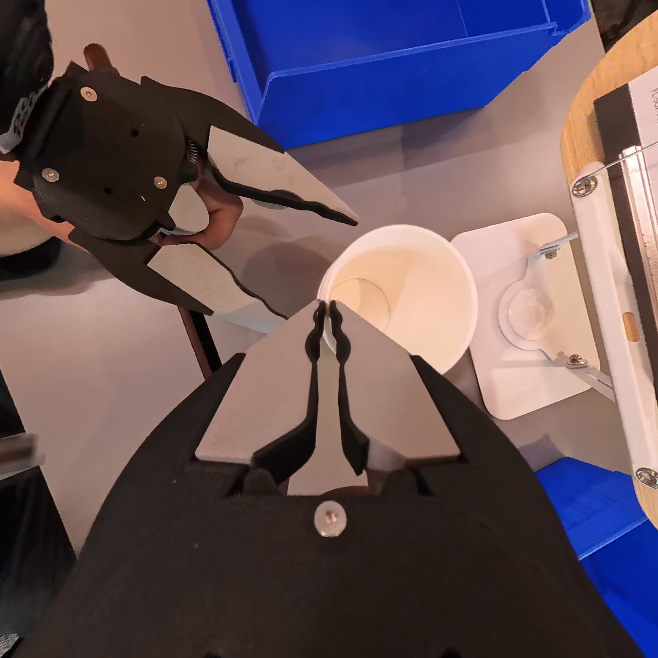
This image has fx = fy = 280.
- Which object, the point at (480, 205) or the top cup @ (402, 292), has more distance to the camera?
- For the point at (480, 205) versus the top cup @ (402, 292), the deeper object is the point at (480, 205).
- Need depth of the blue bin @ (391, 71) from the camera. Measure in mm.
- From where the picture was taken, the blue bin @ (391, 71) is about 220 millimeters away.
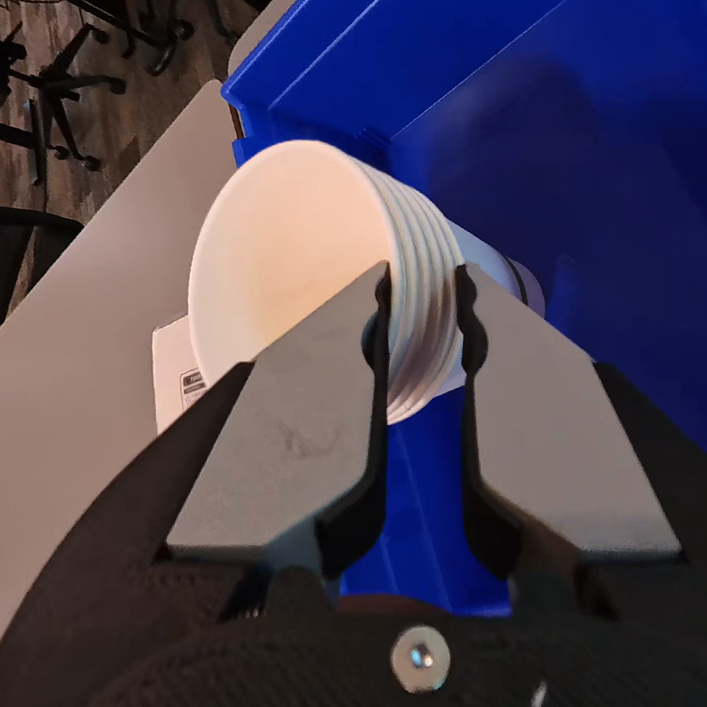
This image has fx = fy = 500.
- Which object, the blue bin @ (635, 170) or the point at (507, 93), has more distance to the camera?
- For the blue bin @ (635, 170) versus the point at (507, 93), the deeper object is the point at (507, 93).
- Need depth of the point at (594, 481) from the camera. Measure in mm.
- From where the picture was taken, the point at (594, 481) is about 70 millimeters away.
